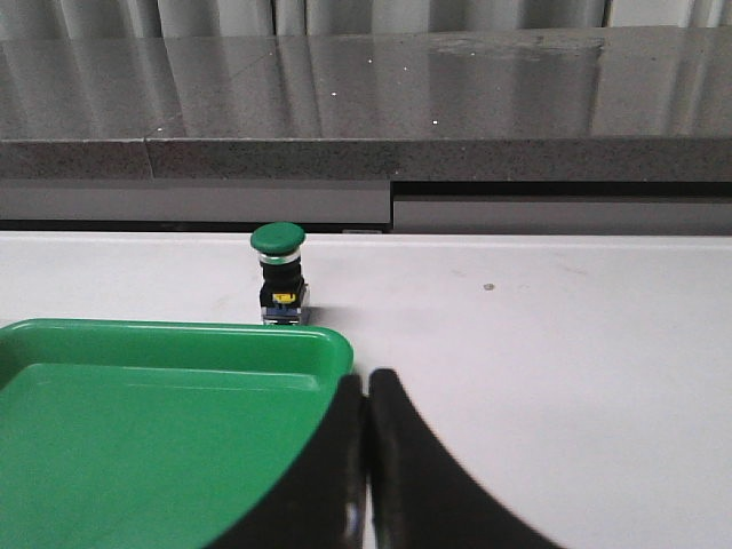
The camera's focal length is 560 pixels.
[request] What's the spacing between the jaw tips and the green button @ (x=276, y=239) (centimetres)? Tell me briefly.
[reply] About 28 cm from the green button @ (x=276, y=239).
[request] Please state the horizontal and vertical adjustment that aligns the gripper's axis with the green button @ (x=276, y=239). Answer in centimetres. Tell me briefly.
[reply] Move 6 cm left and 5 cm down.
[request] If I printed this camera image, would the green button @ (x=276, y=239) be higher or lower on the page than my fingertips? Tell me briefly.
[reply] In the camera image, the green button @ (x=276, y=239) appears higher than the fingertips.
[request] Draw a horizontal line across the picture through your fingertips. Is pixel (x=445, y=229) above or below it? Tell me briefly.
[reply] In the picture, pixel (x=445, y=229) is above the fingertips.
